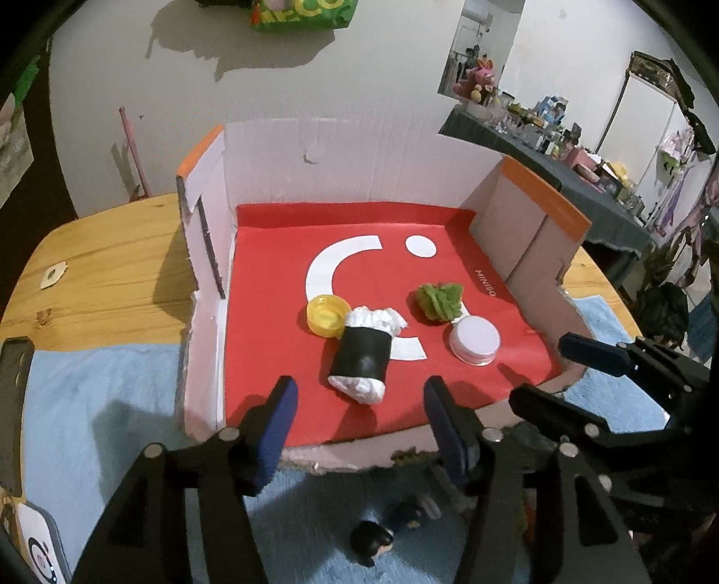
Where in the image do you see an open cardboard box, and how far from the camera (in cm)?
(270, 148), 19.1 cm

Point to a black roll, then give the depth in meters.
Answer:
(363, 355), 0.157 meters

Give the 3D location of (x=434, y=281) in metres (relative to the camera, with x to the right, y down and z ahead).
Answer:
(0.068, -0.026, 0.241)

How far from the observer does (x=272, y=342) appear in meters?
0.177

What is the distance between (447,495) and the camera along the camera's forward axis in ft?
0.440

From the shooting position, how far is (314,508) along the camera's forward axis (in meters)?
0.121

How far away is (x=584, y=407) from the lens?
0.182 m

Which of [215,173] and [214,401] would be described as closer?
[214,401]

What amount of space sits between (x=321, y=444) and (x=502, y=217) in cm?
27.4

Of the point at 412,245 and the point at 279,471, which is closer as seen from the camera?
the point at 279,471

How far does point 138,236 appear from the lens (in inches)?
9.08

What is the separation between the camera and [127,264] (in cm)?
20.4

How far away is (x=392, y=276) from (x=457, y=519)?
19.5 cm

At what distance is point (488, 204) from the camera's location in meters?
0.275

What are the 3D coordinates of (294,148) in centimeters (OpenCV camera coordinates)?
(-5.4, -13.6, 19.7)

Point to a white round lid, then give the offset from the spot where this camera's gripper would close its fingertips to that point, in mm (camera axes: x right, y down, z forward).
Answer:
[475, 336], offset (87, -16, 60)

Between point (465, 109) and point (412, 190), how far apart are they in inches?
43.44

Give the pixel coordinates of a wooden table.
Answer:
(113, 270)

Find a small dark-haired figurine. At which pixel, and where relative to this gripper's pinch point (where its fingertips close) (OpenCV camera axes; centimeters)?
(373, 537), offset (0.8, 7.9, -2.7)

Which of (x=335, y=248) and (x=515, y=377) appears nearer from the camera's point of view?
(x=515, y=377)

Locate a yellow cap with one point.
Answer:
(327, 315)

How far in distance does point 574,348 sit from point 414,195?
0.205 metres

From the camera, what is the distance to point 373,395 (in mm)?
144
